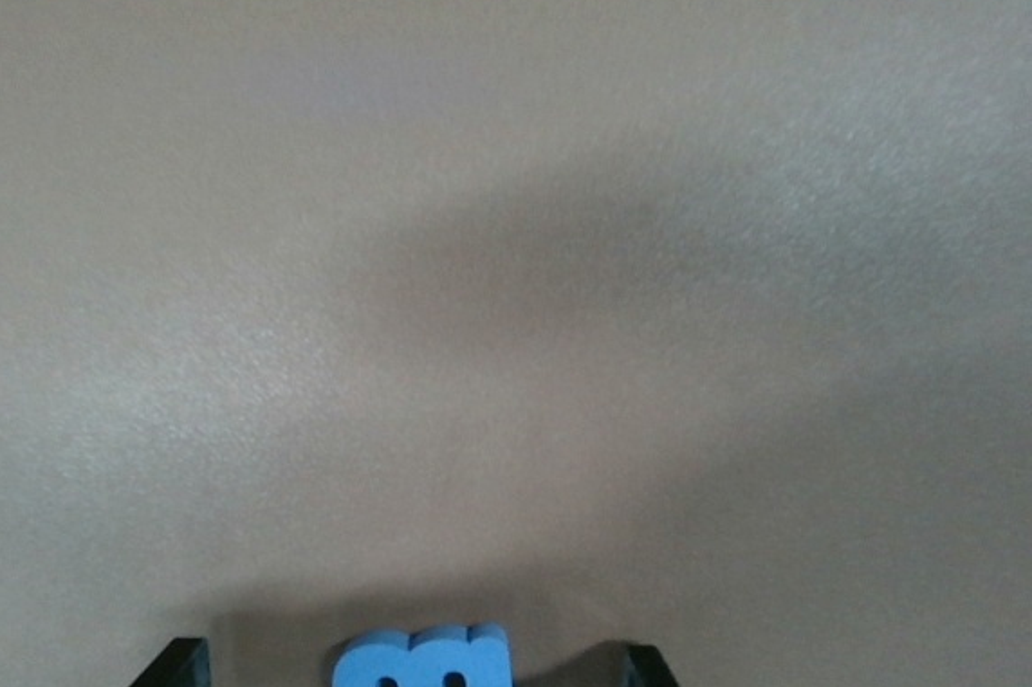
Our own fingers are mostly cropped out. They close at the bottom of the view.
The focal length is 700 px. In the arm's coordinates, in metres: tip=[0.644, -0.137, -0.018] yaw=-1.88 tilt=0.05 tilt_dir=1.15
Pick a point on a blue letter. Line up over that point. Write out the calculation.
Blue letter: pixel (421, 662)
Spot straight below the gripper: (416, 677)
Gap right in the image ≈ 0.004 m
Gap up in the image ≈ 0.013 m
Image right, in the arm's axes = (cos(yaw), sin(yaw)) = (cos(-1.88), sin(-1.88)) = (-0.304, -0.953)
Image up, in the arm's axes = (-sin(yaw), cos(yaw)) = (0.953, -0.304)
Move = gap right × image right + gap up × image up = 0.004 × (-0.304, -0.953) + 0.013 × (0.953, -0.304) = (0.011, -0.008) m
Target = tip + move = (0.644, -0.137) + (0.011, -0.008) = (0.655, -0.145) m
Distance to move = √(0.011² + (-0.008)²) = 0.014 m
Lined up already (within 0.02 m)? 0.014 < 0.02, so yes
